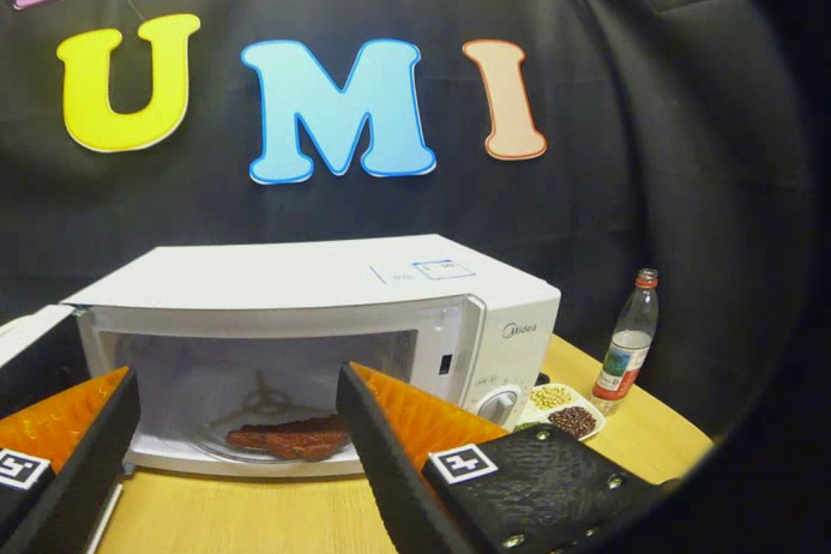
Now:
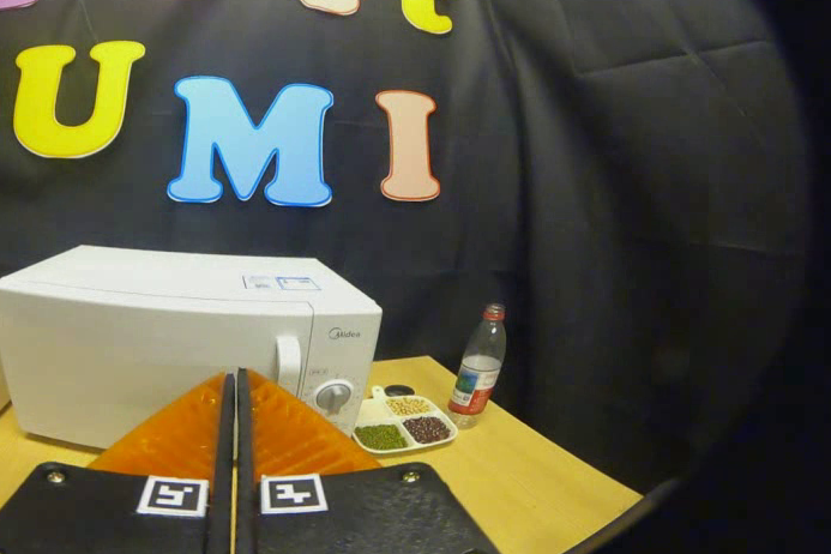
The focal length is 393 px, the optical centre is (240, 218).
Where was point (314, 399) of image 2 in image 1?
[478, 415]
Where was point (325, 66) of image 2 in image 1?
[402, 19]
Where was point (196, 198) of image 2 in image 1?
[284, 178]
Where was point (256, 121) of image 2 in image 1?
[339, 84]
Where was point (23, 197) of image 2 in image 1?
[86, 200]
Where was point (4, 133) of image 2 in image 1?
[55, 132]
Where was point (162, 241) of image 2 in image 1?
[252, 232]
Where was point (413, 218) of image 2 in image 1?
[522, 179]
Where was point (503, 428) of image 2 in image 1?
[640, 412]
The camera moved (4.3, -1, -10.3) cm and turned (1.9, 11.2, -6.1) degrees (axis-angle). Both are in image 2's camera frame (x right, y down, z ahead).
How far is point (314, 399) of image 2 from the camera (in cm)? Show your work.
Same point in image 1: (478, 415)
Lens distortion: too large to triangulate
Depth by eye ≈ 35.4 cm
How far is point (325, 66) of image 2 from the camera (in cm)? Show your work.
Same point in image 1: (402, 19)
Lens distortion: too large to triangulate
Depth by eye ≈ 82.6 cm
